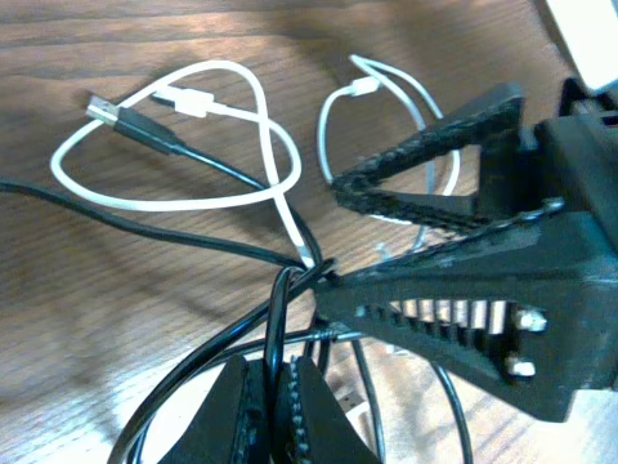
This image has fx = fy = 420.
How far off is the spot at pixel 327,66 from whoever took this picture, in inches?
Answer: around 10.0 inches
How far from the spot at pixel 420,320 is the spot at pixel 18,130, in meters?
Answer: around 0.178 meters
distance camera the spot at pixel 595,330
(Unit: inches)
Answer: around 4.0 inches
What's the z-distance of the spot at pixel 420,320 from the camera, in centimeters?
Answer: around 13.7 centimeters
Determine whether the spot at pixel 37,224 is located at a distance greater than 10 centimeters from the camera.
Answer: yes
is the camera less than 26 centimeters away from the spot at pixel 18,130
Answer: yes
